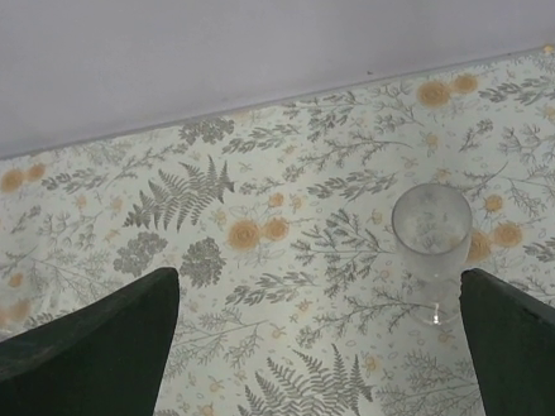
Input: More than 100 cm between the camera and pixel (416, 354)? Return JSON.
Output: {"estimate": false}
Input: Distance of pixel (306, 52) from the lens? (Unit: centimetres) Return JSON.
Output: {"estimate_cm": 60.3}
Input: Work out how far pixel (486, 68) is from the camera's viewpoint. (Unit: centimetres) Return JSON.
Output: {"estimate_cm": 59.8}
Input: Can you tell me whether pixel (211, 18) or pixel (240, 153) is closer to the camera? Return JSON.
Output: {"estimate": "pixel (211, 18)"}
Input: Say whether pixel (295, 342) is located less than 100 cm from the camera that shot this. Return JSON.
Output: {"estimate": true}
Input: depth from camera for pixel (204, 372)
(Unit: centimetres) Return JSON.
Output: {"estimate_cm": 55.2}
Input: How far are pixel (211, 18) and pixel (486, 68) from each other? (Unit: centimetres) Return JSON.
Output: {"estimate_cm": 33.5}
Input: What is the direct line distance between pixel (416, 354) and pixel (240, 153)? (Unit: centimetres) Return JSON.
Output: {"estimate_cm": 33.4}
